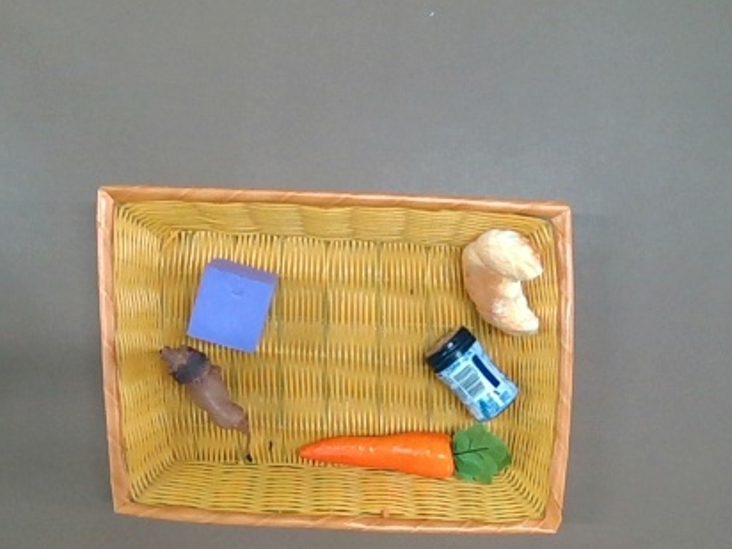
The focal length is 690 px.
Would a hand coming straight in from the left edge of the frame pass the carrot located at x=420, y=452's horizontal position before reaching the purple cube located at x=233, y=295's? no
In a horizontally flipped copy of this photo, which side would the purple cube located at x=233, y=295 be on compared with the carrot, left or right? right
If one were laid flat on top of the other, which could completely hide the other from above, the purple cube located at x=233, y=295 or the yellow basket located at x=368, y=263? the yellow basket
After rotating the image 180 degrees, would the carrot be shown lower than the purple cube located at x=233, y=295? no
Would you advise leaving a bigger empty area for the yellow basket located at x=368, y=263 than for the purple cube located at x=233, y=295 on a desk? yes
